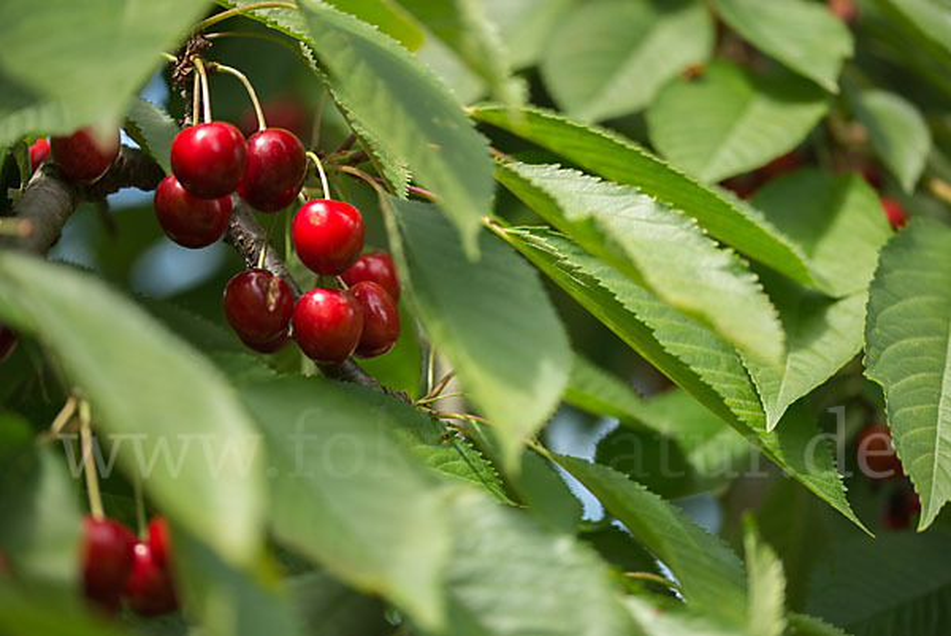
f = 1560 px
### Teleop here, how wide is the cherry cluster at (127, 567) so I can set the jaws? Report lengths in inches. Leave out the unit.
1.1

### Compute the real length of the green leaf at (687, 359). Report lengths in inches. Leave out the unit.
5.6

### Is the green leaf at (687, 359) farther from the camera than the red cherry at (106, 560), or is it the other way around?
green leaf

### Quick one: depth of the cherry stem at (89, 462)? Report lengths in inches. Leave out the unit.
14.2

### How far is the cherry cluster at (127, 567) from where the picture was taken? Report lengths in inches. Leave out the unit.
13.9

